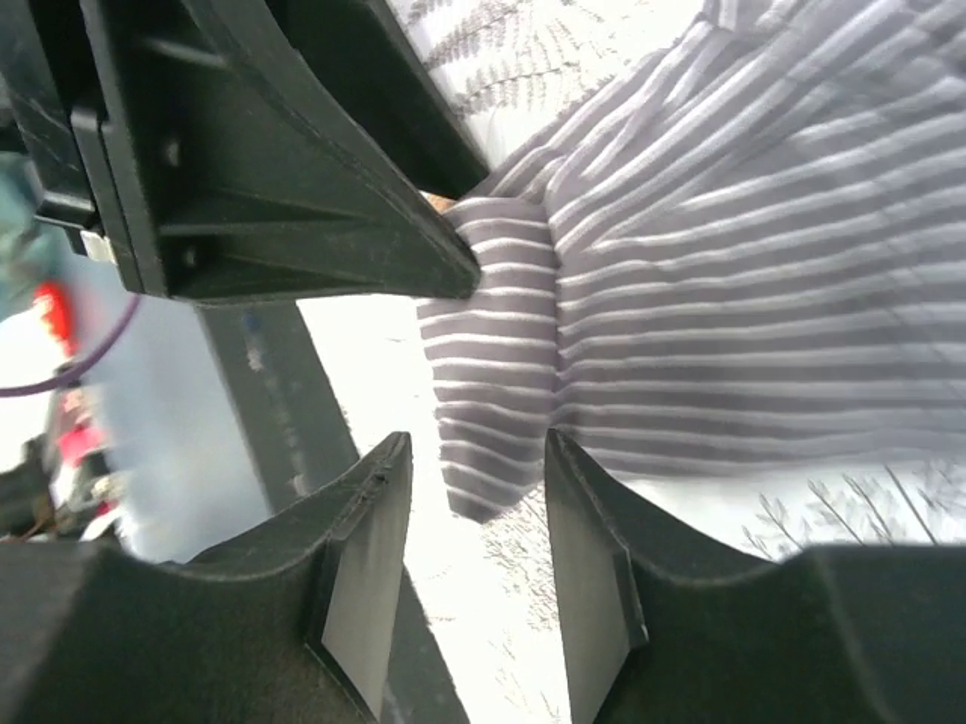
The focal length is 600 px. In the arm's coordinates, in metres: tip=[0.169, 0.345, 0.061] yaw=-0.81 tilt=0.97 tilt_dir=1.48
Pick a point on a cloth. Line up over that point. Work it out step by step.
Cloth: pixel (722, 252)
Spot straight below the gripper: (531, 426)
Gap right in the picture ~ 0.042 m
Gap up in the picture ~ 0.047 m
Picture right, in the arm's axes = (cos(yaw), sin(yaw)) = (cos(-0.81), sin(-0.81)) = (0.689, -0.724)
Picture up, in the arm's axes = (-sin(yaw), cos(yaw)) = (0.724, 0.689)
Move = gap right * picture right + gap up * picture up = 0.042 * (0.689, -0.724) + 0.047 * (0.724, 0.689) = (0.063, 0.002) m
Goal = tip + move = (0.169, 0.345) + (0.063, 0.002) = (0.232, 0.347) m
Distance to move = sqrt(0.063**2 + 0.002**2) = 0.063 m
Lined up to begin with (within 0.02 m)? 0.063 >= 0.02, so no
